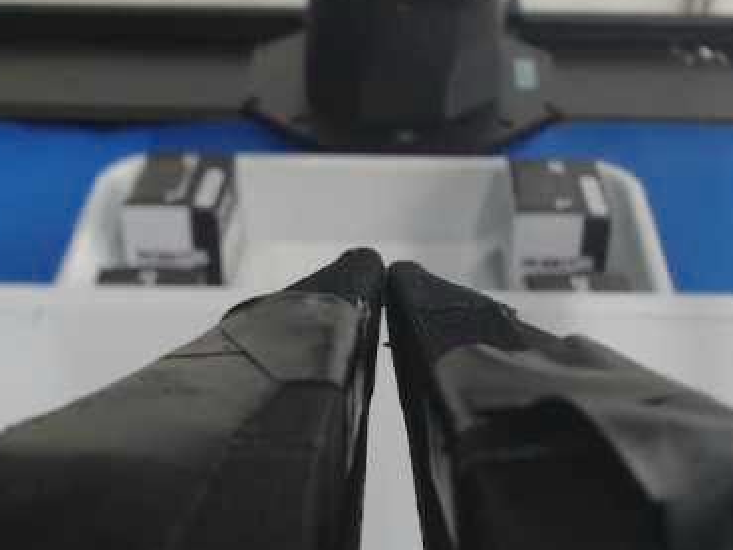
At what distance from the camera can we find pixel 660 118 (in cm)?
81.5

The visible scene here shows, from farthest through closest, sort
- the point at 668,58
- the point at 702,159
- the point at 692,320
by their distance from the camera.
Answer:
1. the point at 668,58
2. the point at 702,159
3. the point at 692,320

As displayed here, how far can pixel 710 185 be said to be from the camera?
2.424ft

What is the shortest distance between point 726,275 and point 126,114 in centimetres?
38.8

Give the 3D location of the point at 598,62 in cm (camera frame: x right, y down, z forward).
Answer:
(17.0, -15.5, 91.3)

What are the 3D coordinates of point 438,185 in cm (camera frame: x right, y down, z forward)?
(3.9, -4.9, 69.1)

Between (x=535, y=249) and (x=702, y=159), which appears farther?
(x=702, y=159)

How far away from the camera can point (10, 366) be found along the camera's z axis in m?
0.490

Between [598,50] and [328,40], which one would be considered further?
[598,50]

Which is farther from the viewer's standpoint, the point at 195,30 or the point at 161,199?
the point at 195,30

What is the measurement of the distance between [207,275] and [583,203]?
193 millimetres

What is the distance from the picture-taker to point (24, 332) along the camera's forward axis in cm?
50.5

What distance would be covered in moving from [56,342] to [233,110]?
13.38 inches

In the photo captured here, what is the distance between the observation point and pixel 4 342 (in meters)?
0.500

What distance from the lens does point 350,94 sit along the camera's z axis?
0.776 meters

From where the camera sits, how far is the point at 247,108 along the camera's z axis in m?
0.805

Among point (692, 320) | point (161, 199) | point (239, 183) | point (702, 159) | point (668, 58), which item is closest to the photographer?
point (692, 320)

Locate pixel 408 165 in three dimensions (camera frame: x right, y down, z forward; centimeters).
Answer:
(2.3, -6.0, 69.1)

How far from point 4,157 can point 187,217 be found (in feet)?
0.646

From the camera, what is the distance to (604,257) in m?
0.636

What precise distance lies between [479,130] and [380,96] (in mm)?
65

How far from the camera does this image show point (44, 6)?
956 mm

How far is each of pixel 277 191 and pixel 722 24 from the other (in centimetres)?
42.9
